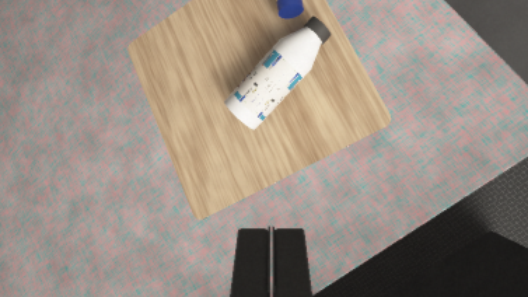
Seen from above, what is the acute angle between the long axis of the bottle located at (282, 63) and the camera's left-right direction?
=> 44°.
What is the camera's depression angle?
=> 71°.
